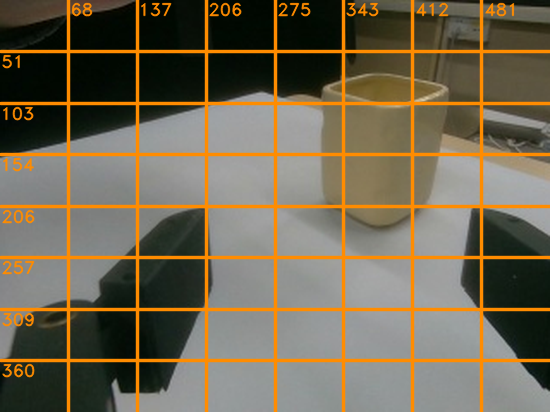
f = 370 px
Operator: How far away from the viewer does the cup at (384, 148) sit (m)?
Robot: About 0.278 m.
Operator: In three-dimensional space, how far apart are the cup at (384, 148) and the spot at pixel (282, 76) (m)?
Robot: ~0.987 m
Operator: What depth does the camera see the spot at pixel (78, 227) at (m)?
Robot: About 0.359 m from the camera.
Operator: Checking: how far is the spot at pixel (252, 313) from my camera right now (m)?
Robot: 0.258 m or so.
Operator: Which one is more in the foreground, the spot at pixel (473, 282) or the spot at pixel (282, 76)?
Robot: That would be the spot at pixel (473, 282).
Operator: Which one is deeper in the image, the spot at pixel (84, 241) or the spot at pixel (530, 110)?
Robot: The spot at pixel (530, 110) is further away.
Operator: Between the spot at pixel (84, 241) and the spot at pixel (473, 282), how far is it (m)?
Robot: About 0.328 m, straight-line.
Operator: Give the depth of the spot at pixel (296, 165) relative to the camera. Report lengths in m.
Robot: It's 0.437 m away.
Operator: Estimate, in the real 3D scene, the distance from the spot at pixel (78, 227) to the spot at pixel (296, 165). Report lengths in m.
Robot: I get 0.231 m.
